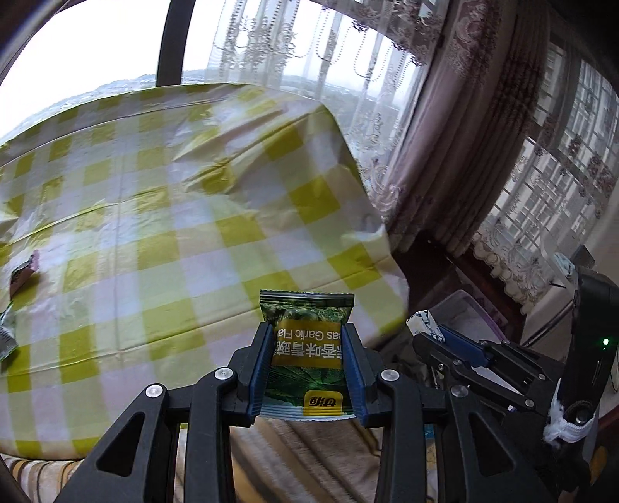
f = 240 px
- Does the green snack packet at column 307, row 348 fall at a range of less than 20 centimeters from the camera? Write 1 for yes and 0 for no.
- 1
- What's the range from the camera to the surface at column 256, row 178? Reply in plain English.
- I'd say 33.0 centimeters.
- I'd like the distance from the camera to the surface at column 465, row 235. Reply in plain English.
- 133.0 centimeters.
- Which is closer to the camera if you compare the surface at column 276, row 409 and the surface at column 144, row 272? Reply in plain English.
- The surface at column 276, row 409, I think.
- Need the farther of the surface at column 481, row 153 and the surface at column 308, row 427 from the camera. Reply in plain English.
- The surface at column 481, row 153 is further.
